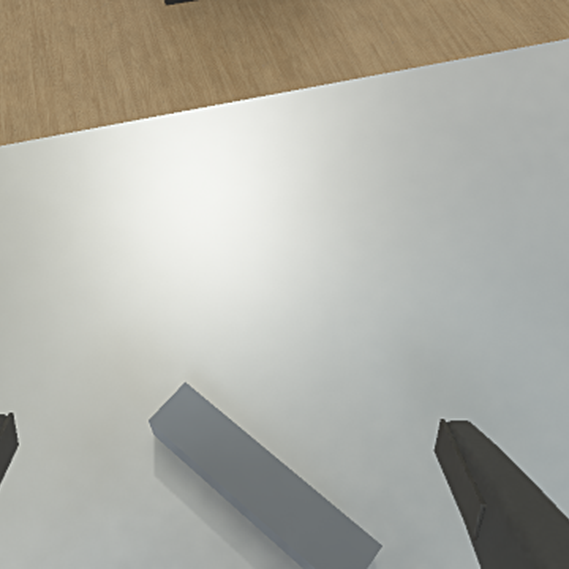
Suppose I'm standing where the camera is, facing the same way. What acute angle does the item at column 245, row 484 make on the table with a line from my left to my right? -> about 38 degrees
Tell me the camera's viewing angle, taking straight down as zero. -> about 32 degrees
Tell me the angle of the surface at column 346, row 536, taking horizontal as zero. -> about 0 degrees
